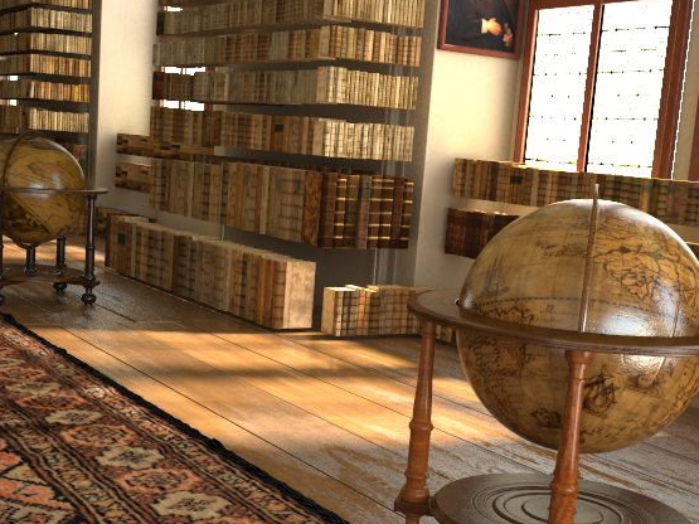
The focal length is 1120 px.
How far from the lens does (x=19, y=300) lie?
9545 millimetres

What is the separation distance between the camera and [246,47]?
32.8 ft

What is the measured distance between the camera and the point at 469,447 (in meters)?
5.82

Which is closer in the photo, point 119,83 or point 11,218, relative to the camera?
point 11,218

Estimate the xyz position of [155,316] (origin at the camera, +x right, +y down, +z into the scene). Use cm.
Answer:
(-160, 45, 921)

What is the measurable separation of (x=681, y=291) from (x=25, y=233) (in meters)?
6.87

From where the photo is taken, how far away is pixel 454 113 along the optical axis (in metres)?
9.44

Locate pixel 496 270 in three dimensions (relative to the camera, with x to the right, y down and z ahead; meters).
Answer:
(0.50, 0.03, 3.81)

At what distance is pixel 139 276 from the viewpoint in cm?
1122

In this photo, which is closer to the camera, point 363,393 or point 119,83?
point 363,393

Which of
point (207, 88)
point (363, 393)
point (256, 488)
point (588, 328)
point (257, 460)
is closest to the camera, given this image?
point (588, 328)

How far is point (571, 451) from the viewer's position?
349cm

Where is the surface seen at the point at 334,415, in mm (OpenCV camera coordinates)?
(-86, 873, 6322)

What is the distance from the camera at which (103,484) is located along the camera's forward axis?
4.68 meters

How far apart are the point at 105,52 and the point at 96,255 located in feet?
12.5

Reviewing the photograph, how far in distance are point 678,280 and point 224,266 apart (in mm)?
6266

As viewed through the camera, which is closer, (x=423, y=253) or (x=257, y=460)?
(x=257, y=460)

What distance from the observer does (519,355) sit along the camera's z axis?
367cm

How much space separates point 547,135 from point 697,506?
15.9 feet

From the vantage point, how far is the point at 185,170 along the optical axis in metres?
11.1

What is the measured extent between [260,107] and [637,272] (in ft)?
27.4

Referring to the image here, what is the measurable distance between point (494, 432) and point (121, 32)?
11.4 metres

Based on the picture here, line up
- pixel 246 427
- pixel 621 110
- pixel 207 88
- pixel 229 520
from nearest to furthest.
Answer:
pixel 229 520 < pixel 246 427 < pixel 621 110 < pixel 207 88
